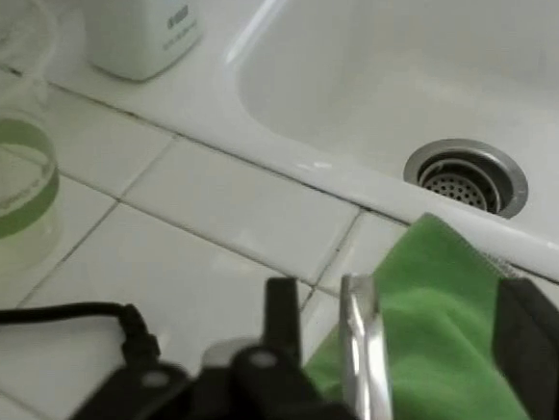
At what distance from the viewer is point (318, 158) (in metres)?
0.387

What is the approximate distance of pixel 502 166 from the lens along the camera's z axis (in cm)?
67.4

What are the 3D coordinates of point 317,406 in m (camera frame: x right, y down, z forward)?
(0.005, 0.029, 0.103)

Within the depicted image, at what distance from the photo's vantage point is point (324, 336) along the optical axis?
31.2cm

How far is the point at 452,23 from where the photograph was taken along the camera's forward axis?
70.6 cm

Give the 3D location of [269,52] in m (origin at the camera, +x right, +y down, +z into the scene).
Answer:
(-0.007, -0.109, 0.493)

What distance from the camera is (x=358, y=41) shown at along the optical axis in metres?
0.698

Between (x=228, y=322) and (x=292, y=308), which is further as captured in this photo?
(x=228, y=322)

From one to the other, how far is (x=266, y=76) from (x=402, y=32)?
279 millimetres

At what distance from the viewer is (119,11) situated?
394 mm

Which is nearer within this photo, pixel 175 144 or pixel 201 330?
pixel 201 330

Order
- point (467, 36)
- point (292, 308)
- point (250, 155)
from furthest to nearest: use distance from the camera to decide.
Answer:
point (467, 36), point (250, 155), point (292, 308)

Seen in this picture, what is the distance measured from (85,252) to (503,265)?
201mm

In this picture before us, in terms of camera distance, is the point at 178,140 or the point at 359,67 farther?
the point at 359,67

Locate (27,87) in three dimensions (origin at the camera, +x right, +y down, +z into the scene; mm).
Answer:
(-94, -45, 263)

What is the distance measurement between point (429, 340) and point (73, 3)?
13.20 inches

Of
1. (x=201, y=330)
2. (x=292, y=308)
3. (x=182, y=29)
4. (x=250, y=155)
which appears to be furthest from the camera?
(x=182, y=29)

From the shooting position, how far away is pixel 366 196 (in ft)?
1.206

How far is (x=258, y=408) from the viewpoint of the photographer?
0.108m

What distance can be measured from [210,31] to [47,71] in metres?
0.107

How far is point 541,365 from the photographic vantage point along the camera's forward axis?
0.142 metres

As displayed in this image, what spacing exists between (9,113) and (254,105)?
0.238m

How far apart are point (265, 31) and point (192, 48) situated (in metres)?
0.057
